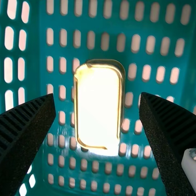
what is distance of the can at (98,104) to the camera 16.8 centimeters
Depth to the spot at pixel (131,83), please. 20.7 centimeters
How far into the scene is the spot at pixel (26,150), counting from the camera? 9.5 centimeters
